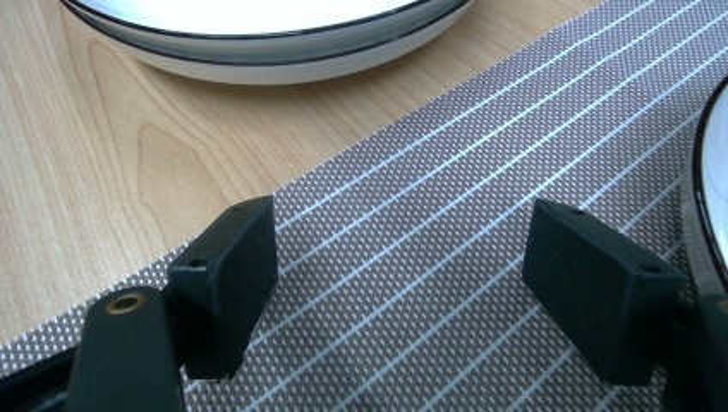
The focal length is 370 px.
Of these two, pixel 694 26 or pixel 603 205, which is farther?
pixel 694 26

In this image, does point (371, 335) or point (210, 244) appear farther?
point (371, 335)

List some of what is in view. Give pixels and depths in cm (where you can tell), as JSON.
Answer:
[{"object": "striped placemat", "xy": [412, 249], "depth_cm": 11.2}, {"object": "white plate", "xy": [258, 30]}]

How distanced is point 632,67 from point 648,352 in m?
0.134

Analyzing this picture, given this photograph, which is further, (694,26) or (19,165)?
(694,26)

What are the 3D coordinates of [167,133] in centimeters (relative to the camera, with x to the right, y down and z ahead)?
(-7.1, -2.7, 13.5)

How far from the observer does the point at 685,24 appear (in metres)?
0.165

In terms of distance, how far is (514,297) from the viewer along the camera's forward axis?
105mm

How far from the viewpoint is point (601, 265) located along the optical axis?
2.65 inches

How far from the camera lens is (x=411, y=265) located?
0.110 metres

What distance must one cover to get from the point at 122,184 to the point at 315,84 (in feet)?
0.253

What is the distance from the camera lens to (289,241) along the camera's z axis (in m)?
0.113

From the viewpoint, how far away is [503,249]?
0.367 feet

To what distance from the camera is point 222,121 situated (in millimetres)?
137

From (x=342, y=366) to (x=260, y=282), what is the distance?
0.113 ft

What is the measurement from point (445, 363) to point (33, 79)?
0.185 meters

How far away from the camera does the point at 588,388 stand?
9.3 centimetres

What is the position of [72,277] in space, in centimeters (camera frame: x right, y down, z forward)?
(-8.5, 2.1, 10.8)
